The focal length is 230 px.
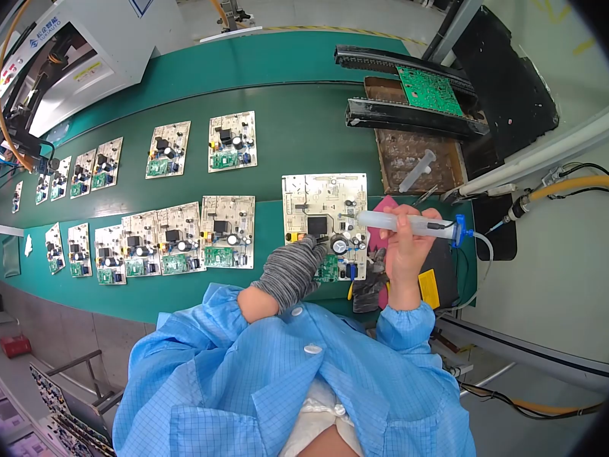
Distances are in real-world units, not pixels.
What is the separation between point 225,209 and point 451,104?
72.1cm

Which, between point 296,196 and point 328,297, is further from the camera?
point 328,297

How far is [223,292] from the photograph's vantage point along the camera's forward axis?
1.062 ft

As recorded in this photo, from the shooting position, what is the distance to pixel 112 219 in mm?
578

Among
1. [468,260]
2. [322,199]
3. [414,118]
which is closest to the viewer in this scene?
[322,199]

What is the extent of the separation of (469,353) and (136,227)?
2246mm

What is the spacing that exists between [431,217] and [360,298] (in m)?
0.32

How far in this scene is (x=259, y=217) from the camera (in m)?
0.61

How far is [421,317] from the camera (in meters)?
0.32

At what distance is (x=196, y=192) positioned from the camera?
1.977 feet

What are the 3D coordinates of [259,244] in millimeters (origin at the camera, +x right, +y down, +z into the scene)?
(-116, 41, 599)

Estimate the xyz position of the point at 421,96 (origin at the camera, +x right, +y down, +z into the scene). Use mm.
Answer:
(325, -357, 507)

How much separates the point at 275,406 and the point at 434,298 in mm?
541

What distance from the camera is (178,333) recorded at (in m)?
0.27

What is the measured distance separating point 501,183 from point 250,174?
2.146ft

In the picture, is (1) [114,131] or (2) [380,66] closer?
(2) [380,66]

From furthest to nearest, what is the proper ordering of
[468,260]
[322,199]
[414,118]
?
1. [468,260]
2. [414,118]
3. [322,199]

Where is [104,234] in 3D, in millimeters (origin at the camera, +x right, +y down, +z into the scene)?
(-661, 19, 566)

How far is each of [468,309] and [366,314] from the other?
0.36 m

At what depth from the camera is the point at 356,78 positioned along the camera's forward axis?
0.68m

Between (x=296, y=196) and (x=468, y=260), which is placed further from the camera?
(x=468, y=260)

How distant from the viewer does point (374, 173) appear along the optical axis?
64.1 centimetres

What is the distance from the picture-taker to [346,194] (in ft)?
1.30
